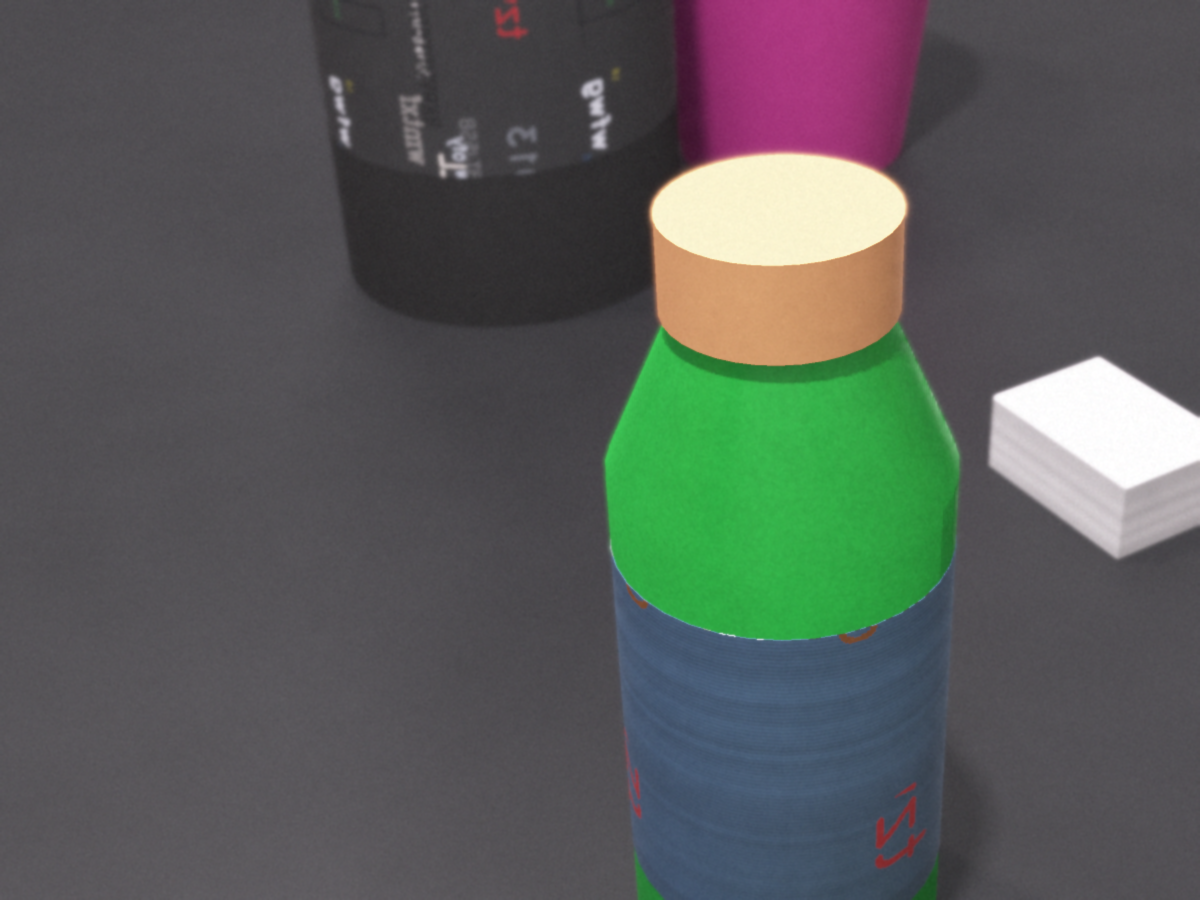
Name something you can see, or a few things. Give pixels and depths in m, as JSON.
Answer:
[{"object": "block", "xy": [1101, 455], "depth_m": 0.339}]

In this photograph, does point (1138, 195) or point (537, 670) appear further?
point (1138, 195)

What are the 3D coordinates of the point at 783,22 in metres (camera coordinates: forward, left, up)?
(0.451, -0.047, 0.109)

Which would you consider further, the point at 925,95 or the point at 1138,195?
the point at 925,95

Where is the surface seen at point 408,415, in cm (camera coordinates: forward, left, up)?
(40.0, 4.3, 0.8)

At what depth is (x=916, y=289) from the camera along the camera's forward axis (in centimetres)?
43.3

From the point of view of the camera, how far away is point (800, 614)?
0.706 feet

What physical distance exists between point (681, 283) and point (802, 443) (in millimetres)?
24

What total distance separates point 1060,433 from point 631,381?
0.337 feet

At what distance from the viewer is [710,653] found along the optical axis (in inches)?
8.73

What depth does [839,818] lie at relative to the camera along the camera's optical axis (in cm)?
23.5

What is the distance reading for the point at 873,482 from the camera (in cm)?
21.1

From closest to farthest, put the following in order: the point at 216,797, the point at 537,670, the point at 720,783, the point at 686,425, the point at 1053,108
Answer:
the point at 686,425 < the point at 720,783 < the point at 216,797 < the point at 537,670 < the point at 1053,108

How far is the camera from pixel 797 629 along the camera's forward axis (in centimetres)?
21.6

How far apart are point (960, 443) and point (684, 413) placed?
17.6 centimetres

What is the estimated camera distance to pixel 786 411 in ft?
0.68

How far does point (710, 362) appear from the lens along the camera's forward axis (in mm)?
210

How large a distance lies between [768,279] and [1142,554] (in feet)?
0.56
